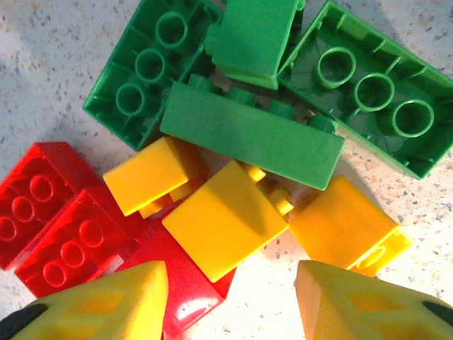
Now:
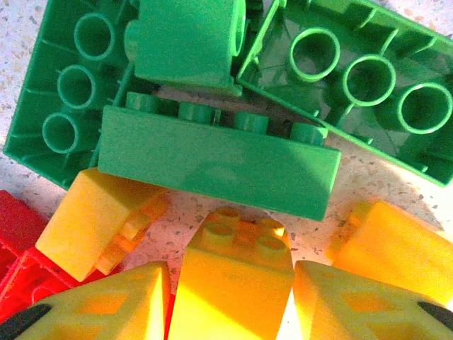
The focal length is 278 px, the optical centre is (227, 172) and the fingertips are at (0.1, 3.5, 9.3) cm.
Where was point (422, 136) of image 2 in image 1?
[409, 142]
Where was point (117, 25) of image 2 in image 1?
[188, 22]
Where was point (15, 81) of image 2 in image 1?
[91, 56]
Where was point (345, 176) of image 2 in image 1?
[346, 168]
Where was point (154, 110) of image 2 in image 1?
[210, 90]
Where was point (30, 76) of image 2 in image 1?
[116, 53]
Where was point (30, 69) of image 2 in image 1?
[117, 47]
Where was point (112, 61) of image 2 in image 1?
[178, 51]
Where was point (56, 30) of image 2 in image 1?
[143, 20]
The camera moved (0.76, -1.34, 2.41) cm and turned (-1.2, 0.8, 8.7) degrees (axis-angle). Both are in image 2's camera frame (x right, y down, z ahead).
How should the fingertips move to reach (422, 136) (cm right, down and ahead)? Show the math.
In image 1: (409, 142)
Lens distortion: small
Without the rotation = (409, 142) rotated by (1.2, -0.8, -8.7) degrees = (397, 110)
Shift in y = 110 - 136 = -26 px
Pixels from centre = 110 - 172 = -62 px
Depth = (focal length * move down - pixels from centre * move ahead) / shift = (278 * (-1.34) - (-62) * 2.41) / (-26) = (-372.52 - (-149.42)) / (-26) = -223.1 / (-26) = 8.6 cm
Right of the camera = (x - centre x) * depth / focal length = (422 - 227) * 8.6 / 278 = 6.0 cm
Down from the camera = (y - centre y) * depth / focal length = (136 - 172) * 8.6 / 278 = -1.1 cm
Offset = (right, down, depth) - fingertips = (6.0, -1.1, 8.6) - (0.1, 3.5, 9.3) = (5.9, -4.6, -0.7) cm
If I closed now, would that point be between the fingertips? no
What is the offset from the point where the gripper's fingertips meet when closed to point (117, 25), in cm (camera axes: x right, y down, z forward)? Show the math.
In image 1: (188, 22)
Lens distortion: small
Without the rotation = (188, 22) rotated by (1.2, -0.8, -8.7) degrees = (161, 22)
Shift in x = 161 - 117 = 44 px
Pixels from centre = 161 - 227 = -66 px
Depth = (focal length * move right - pixels from centre * move ahead) / shift = (278 * 0.76 - (-66) * 2.41) / 44 = (211.28 - (-159.06)) / 44 = 370.34 / 44 = 8.4 cm
Right of the camera = (x - centre x) * depth / focal length = (117 - 227) * 8.4 / 278 = -3.3 cm
Down from the camera = (y - centre y) * depth / focal length = (25 - 172) * 8.4 / 278 = -4.4 cm
Offset = (right, down, depth) - fingertips = (-3.3, -4.4, 8.4) - (0.1, 3.5, 9.3) = (-3.4, -7.9, -0.9) cm
If I closed now, would that point be between the fingertips? no
